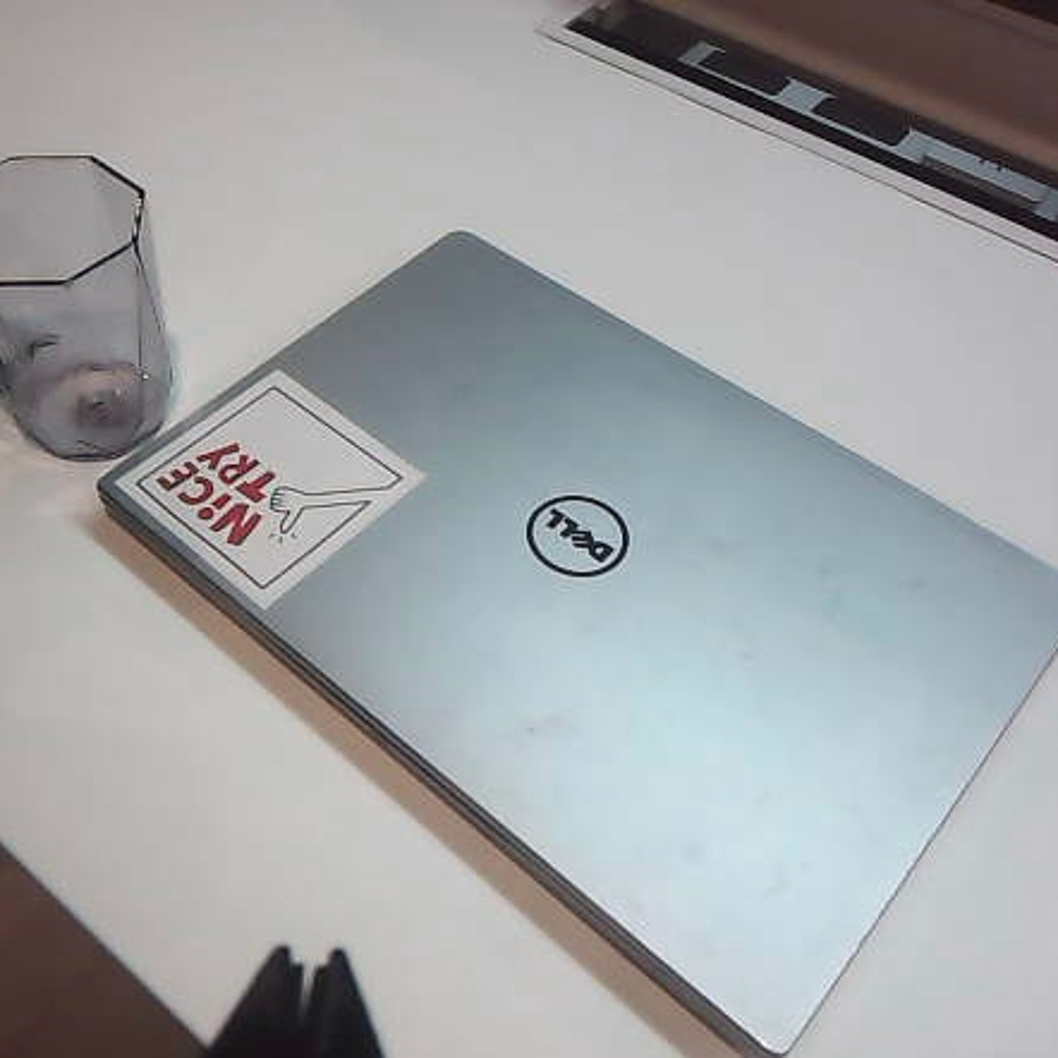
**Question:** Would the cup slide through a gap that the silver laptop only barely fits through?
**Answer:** Yes.

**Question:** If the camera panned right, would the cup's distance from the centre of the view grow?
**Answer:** Yes.

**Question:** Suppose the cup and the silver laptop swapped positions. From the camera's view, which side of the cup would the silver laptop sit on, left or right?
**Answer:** Left.

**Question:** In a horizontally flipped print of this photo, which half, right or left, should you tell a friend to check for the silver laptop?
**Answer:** Left.

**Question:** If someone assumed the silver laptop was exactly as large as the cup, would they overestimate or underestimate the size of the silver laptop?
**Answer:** Underestimate.

